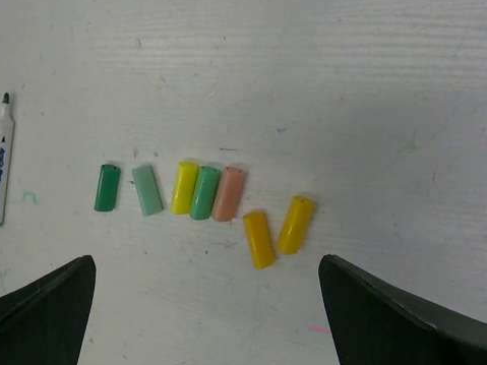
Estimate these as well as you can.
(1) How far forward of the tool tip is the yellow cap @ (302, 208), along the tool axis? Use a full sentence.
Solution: The forward distance from the fingertips along the gripper's axis to the yellow cap @ (302, 208) is 1.9 inches.
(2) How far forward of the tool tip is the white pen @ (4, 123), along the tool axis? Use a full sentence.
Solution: The forward distance from the fingertips along the gripper's axis to the white pen @ (4, 123) is 5.6 inches.
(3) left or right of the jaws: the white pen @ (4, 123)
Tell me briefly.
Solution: The white pen @ (4, 123) lies to the gripper's left.
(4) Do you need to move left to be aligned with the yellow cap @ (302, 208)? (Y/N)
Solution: N
